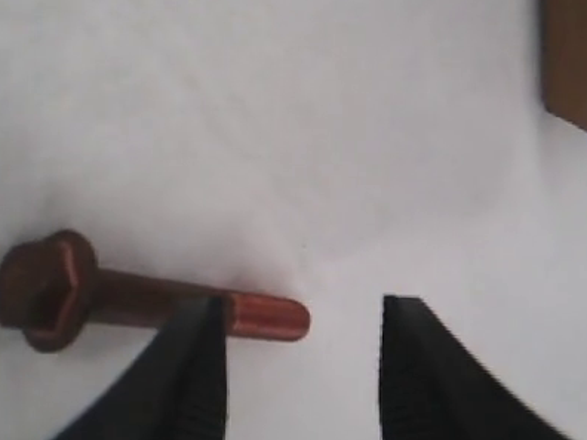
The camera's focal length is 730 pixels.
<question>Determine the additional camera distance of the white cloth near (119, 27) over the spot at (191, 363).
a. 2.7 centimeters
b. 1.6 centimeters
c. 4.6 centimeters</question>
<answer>a.</answer>
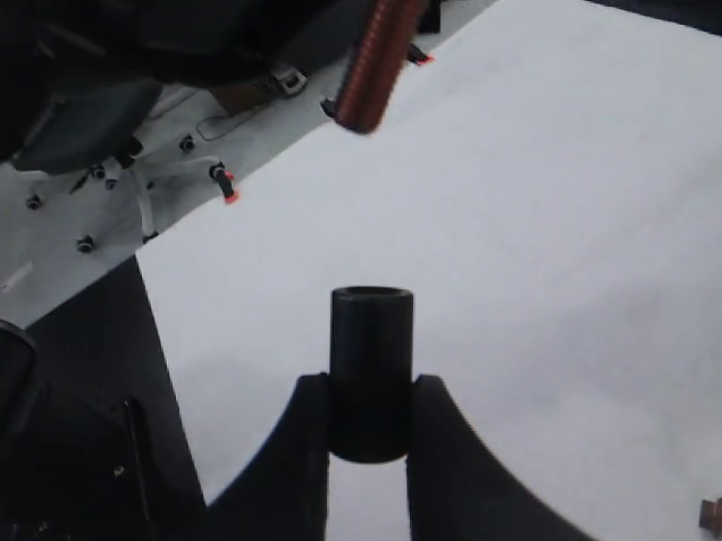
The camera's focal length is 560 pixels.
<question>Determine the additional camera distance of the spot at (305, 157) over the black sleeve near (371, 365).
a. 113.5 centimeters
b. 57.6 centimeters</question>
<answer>b.</answer>
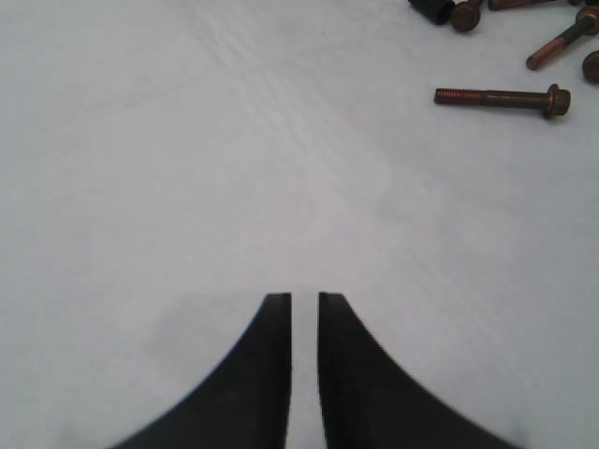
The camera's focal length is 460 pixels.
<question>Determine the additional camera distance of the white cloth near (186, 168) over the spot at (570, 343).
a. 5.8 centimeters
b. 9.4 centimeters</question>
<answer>a.</answer>
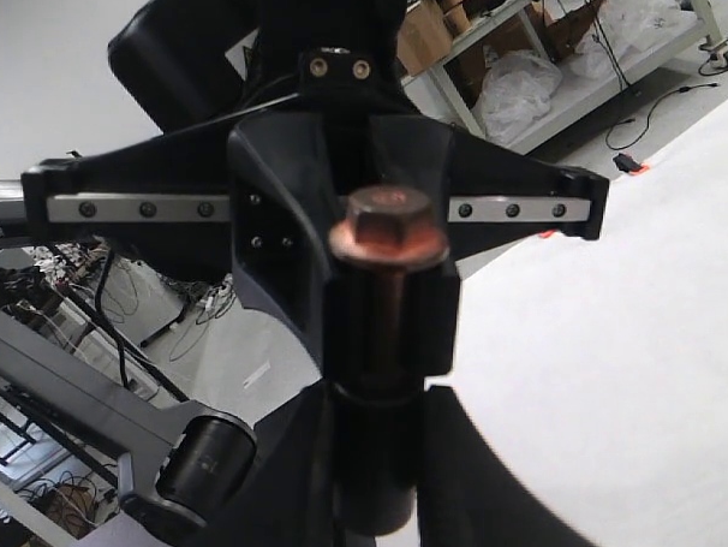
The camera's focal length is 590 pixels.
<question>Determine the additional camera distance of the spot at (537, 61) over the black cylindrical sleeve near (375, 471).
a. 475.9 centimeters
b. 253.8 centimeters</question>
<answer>b.</answer>
